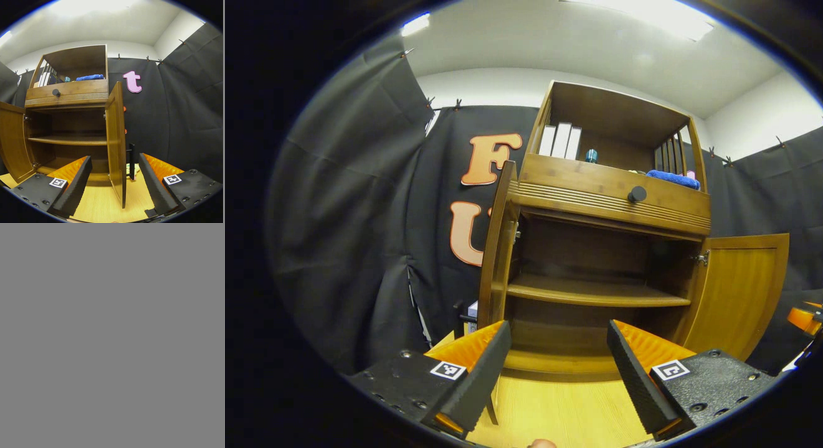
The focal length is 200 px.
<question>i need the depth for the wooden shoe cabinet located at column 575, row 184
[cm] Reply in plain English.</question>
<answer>The scene depth at the wooden shoe cabinet located at column 575, row 184 is 45.8cm.</answer>
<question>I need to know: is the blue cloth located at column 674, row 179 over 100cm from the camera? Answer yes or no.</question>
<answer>No.</answer>
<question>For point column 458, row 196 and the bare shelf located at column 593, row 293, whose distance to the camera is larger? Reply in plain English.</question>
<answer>Of point column 458, row 196 and the bare shelf located at column 593, row 293, the more distant from the viewpoint is point column 458, row 196.</answer>
